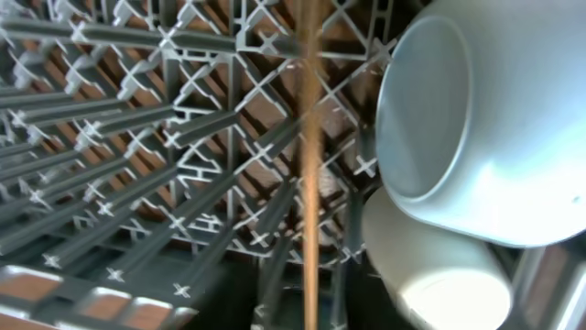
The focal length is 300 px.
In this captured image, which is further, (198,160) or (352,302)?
(198,160)

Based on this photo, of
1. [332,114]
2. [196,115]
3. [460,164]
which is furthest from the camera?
[196,115]

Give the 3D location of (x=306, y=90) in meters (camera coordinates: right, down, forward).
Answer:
(0.008, -0.057, 0.226)

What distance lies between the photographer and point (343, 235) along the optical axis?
25.6 centimetres

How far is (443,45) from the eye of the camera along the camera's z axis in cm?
11.7

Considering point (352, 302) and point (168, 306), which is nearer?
point (352, 302)

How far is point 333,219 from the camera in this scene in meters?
0.255

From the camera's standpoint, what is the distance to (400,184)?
14.7 centimetres

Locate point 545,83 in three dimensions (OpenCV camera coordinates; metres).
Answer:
(0.076, -0.025, 0.089)

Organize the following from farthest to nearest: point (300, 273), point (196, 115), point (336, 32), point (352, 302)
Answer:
point (300, 273) → point (196, 115) → point (336, 32) → point (352, 302)

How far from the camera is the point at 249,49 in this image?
21.7cm

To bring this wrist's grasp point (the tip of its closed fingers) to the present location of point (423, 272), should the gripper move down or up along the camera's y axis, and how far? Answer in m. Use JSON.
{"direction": "down", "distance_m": 0.020}

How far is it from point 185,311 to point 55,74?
242 mm

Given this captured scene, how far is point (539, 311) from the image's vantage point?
0.524ft

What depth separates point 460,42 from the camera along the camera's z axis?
0.106 metres

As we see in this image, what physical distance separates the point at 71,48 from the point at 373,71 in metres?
0.251

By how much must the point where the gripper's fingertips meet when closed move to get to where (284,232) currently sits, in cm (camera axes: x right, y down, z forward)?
(-0.9, 2.7, 17.5)

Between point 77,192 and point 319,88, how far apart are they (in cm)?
26.8

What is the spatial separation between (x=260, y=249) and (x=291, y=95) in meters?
0.140

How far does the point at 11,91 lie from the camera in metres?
0.270

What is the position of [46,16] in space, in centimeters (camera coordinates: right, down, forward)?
(-20.8, -12.5, 24.6)

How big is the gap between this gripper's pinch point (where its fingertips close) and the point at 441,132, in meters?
0.078

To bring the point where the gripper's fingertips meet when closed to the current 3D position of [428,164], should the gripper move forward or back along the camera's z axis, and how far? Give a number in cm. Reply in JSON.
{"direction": "forward", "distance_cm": 2.9}

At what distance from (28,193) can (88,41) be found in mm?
242

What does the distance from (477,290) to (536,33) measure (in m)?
0.115

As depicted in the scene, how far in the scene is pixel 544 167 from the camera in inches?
3.72

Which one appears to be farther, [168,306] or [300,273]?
[300,273]
